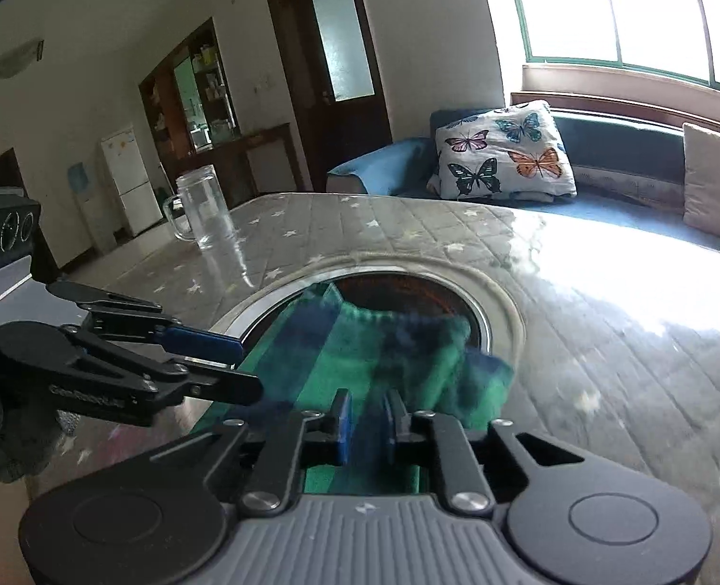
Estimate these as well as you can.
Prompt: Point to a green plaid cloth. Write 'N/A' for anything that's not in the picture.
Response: (365, 359)

